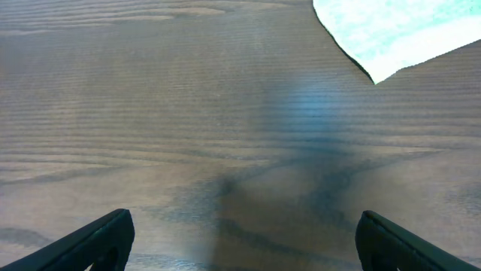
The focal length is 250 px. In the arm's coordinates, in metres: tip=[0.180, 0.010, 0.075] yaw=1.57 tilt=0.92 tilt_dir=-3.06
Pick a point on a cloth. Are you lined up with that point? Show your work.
Cloth: at (394, 33)
Spot straight below the gripper: (253, 238)
Gap right in the image ≈ 0.142 m
Gap up in the image ≈ 0.183 m
Image right, in the arm's axes = (cos(yaw), sin(yaw)) = (cos(1.57), sin(1.57)) = (0.001, 1.000)
Image up, in the arm's axes = (-sin(yaw), cos(yaw)) = (-1.000, 0.001)
Move = gap right · image right + gap up · image up = 0.142 · (0.001, 1.000) + 0.183 · (-1.000, 0.001) = (-0.183, 0.142) m
Goal = tip + move = (0.180, 0.010) + (-0.183, 0.142) = (-0.003, 0.152) m
Length of the move = √((-0.183)² + 0.142²) = 0.232 m
Lined up (within 0.02 m)? 0.232 ≥ 0.02, so no
